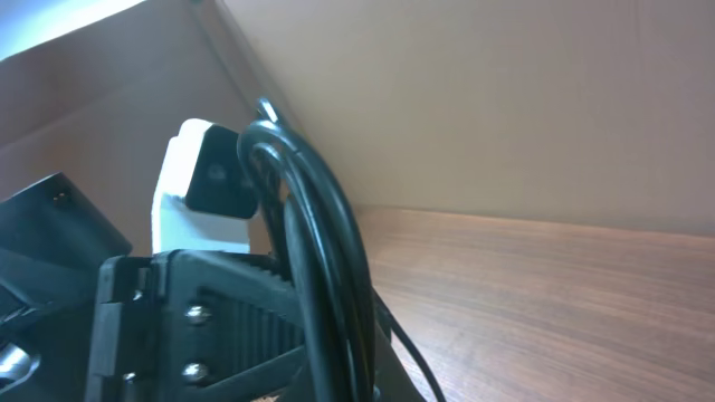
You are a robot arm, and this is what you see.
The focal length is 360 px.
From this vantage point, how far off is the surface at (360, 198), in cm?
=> 112.3 centimeters
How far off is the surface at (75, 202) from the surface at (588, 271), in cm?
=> 64.7 centimeters
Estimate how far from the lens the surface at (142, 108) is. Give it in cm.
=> 86.1 centimeters
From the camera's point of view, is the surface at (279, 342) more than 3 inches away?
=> Yes
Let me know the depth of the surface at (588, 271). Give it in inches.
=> 22.2 inches
